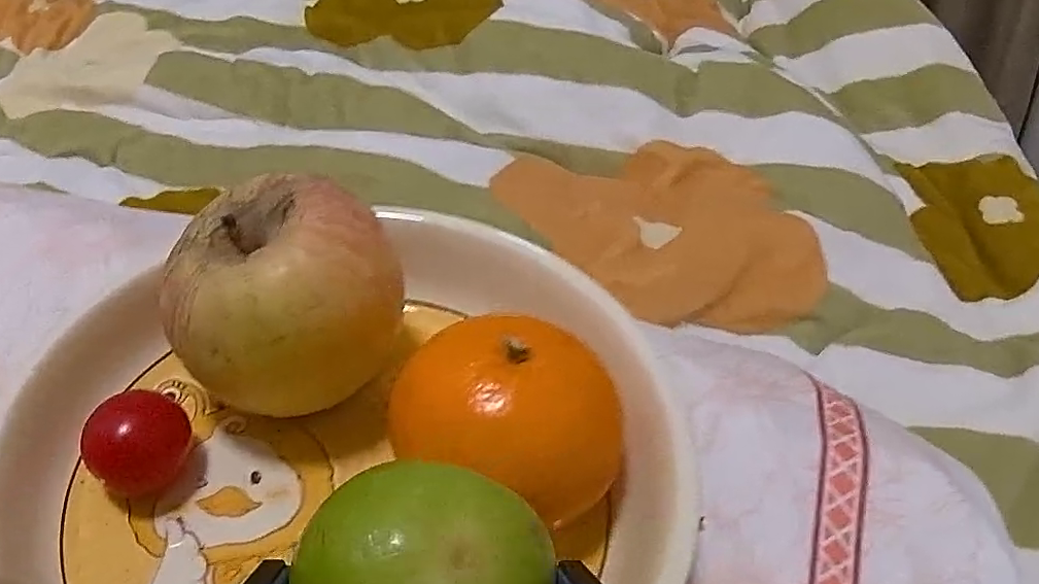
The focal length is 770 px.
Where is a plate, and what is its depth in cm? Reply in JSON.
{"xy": [64, 558], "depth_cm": 20.7}
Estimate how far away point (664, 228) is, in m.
0.58
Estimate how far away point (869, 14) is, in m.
0.73
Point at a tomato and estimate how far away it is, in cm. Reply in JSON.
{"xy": [138, 437], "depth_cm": 20.9}
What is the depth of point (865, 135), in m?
0.72
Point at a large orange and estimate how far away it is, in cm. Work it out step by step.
Position in the image: (498, 396)
Edges: (408, 359), (621, 458)
Size in pixels = sqrt((621 - 408)**2 + (458 - 359)**2) = 235 px
Actual size ~ 6.0 cm
Depth = focal length * actual size / size in pixels = 770 * 6.0 / 235 = 19.7 cm
